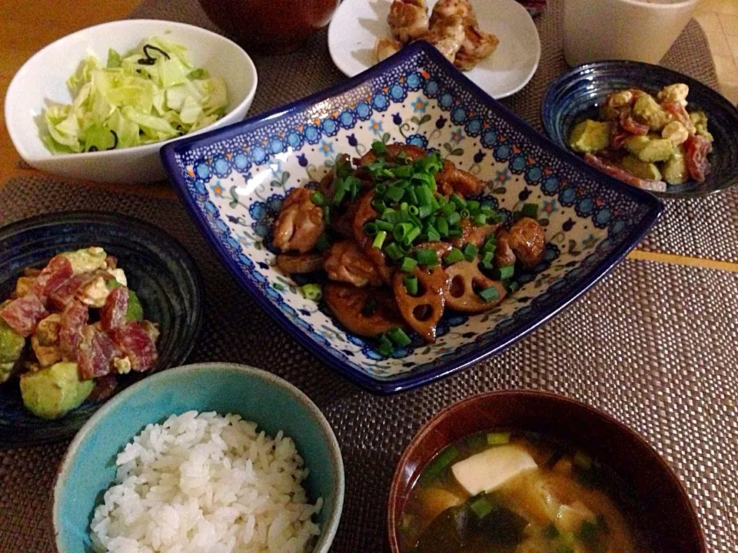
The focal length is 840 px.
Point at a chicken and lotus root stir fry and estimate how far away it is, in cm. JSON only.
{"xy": [403, 243], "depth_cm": 45.0}
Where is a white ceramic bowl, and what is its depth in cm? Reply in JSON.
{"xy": [98, 42], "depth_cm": 56.4}
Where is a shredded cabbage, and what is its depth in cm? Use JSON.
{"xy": [134, 100], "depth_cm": 53.9}
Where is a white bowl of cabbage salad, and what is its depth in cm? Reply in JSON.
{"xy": [124, 97], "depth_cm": 53.8}
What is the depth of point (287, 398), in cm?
38.4
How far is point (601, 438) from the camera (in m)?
0.374
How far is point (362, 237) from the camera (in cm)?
45.5
